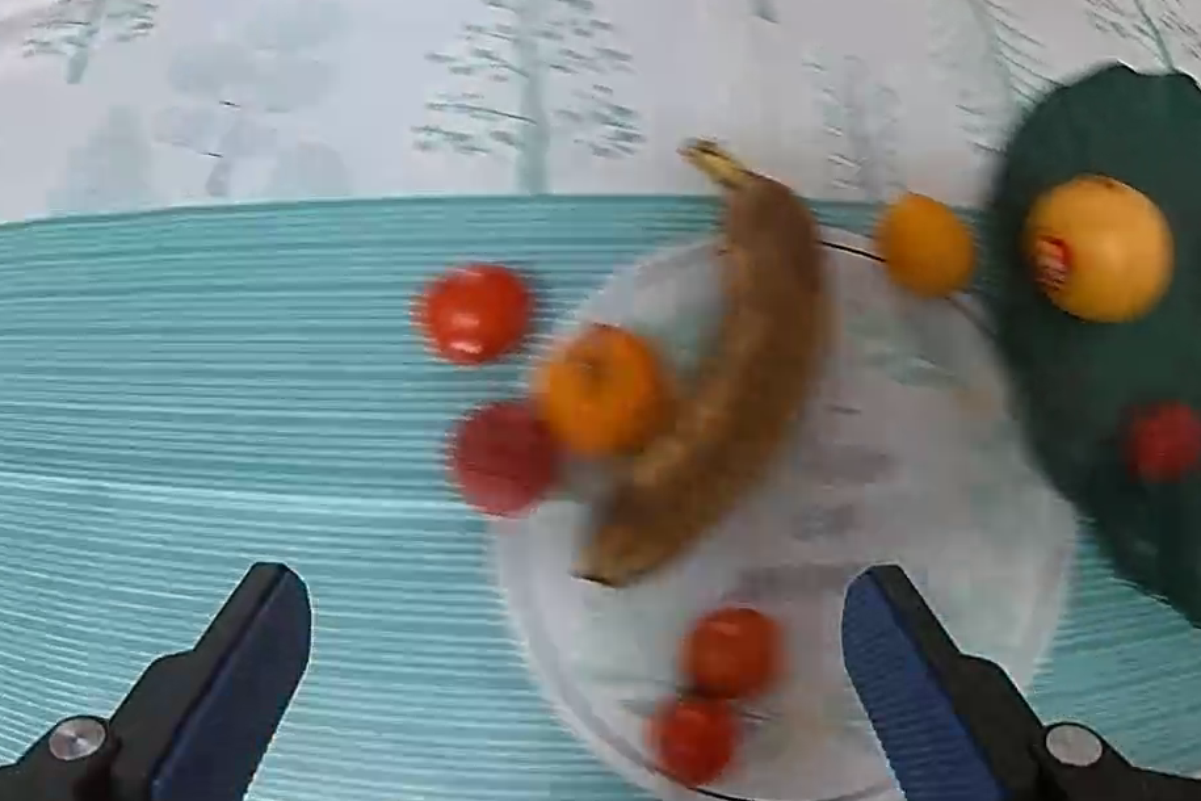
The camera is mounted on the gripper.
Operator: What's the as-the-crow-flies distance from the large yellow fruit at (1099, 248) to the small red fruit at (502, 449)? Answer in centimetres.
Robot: about 21.0 cm
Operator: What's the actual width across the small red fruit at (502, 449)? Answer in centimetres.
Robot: about 3.2 cm
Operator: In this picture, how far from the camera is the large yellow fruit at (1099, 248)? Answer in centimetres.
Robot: about 22.9 cm
